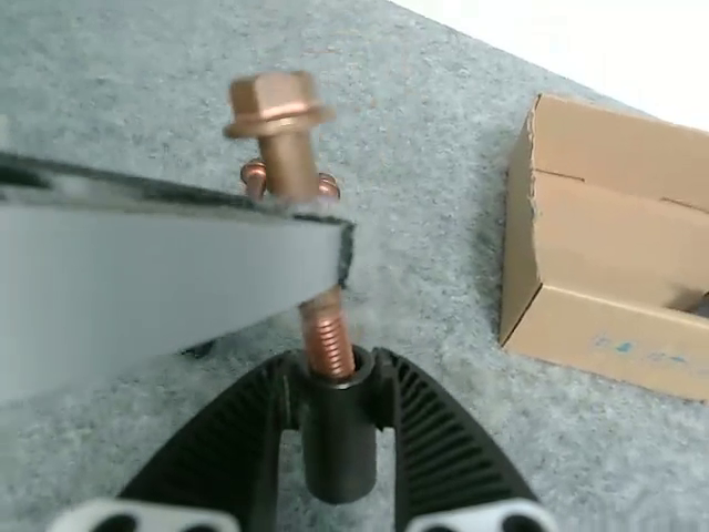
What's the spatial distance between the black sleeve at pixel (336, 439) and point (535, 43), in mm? 418 mm
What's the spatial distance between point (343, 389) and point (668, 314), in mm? 153 mm
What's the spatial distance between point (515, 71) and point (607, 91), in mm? 76 mm
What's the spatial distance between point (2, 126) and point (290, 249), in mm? 300 mm
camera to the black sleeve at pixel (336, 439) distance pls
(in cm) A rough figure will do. 11 cm
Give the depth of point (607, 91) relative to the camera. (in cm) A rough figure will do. 41 cm
